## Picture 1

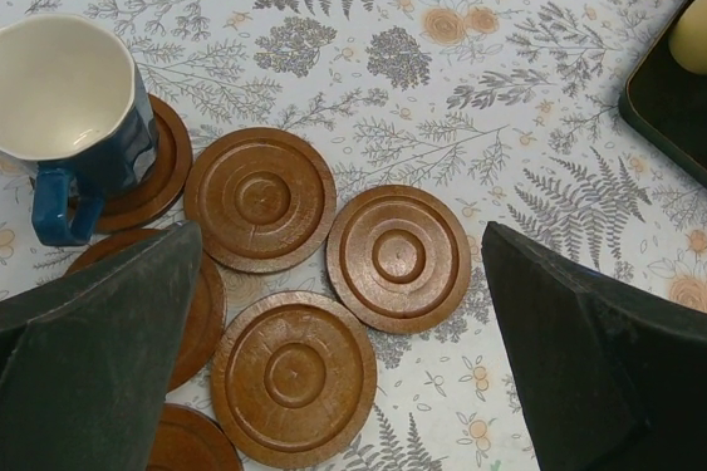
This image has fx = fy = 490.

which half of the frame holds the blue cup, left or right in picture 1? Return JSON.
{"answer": "left"}

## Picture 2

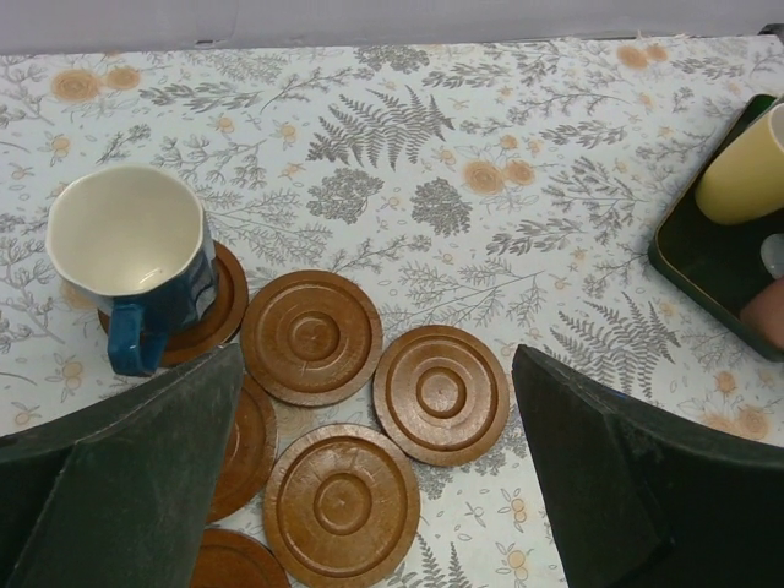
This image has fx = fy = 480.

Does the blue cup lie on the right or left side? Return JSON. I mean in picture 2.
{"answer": "left"}

